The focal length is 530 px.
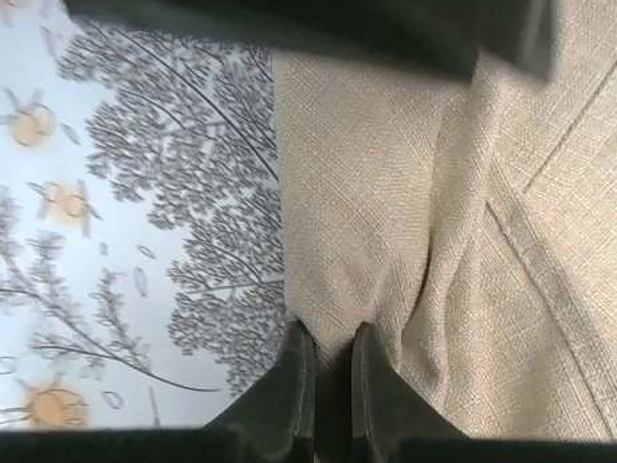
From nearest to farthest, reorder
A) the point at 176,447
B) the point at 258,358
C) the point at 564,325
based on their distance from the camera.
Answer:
the point at 176,447 → the point at 564,325 → the point at 258,358

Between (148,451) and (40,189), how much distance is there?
165 millimetres

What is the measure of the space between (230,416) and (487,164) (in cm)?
9.7

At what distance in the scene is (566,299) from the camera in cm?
13.9

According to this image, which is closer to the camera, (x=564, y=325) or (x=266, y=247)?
(x=564, y=325)

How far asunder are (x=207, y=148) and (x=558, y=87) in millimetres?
103

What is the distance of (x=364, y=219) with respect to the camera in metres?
0.142

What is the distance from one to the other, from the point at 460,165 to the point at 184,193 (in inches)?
3.30

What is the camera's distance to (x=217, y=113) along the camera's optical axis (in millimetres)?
167

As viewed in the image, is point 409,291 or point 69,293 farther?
point 69,293

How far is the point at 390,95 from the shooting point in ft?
0.472

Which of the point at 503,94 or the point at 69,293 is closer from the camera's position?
the point at 503,94

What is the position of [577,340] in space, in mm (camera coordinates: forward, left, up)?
(137, -73, -29)

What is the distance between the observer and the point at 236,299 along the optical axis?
0.163m

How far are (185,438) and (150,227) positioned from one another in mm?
143

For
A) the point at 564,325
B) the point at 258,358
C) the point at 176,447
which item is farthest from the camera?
the point at 258,358

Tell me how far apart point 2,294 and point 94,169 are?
0.052 metres

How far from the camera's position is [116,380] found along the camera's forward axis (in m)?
0.169

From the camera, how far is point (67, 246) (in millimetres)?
174

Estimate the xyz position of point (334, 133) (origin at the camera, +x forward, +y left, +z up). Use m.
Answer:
(0.144, -0.007, 0.026)

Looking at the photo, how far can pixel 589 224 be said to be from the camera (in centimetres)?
14.0

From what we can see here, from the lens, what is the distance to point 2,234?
0.588 ft

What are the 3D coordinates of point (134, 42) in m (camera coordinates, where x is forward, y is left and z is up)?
(0.173, 0.054, 0.059)
